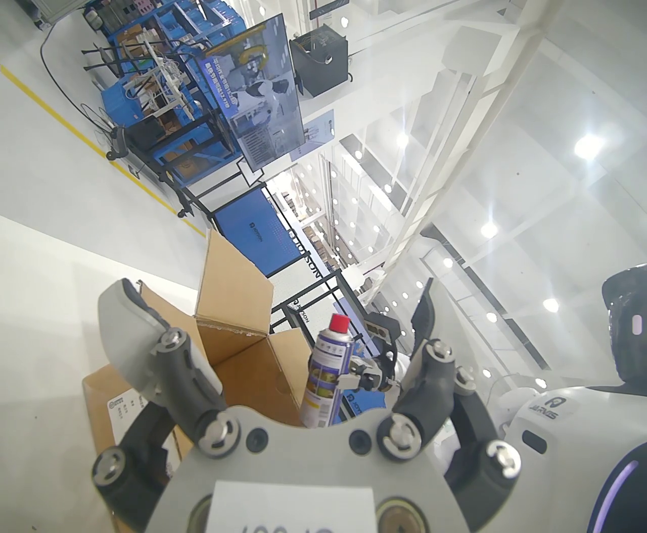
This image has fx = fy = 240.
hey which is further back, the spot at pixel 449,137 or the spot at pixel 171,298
spot at pixel 449,137
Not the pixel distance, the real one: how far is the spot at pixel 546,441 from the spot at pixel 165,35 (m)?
4.60
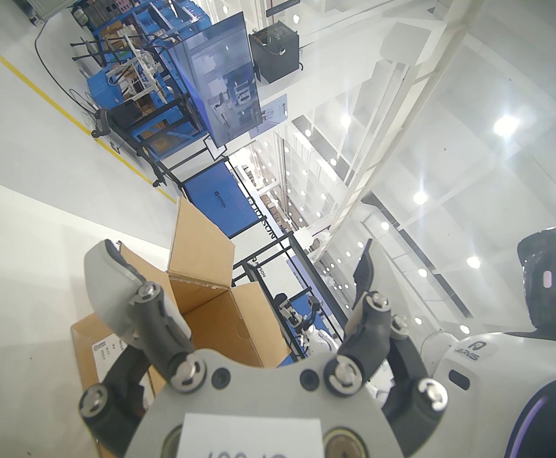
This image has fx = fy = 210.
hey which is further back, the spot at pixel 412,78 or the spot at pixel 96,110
spot at pixel 412,78
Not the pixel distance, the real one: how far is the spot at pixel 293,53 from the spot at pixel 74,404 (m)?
4.01
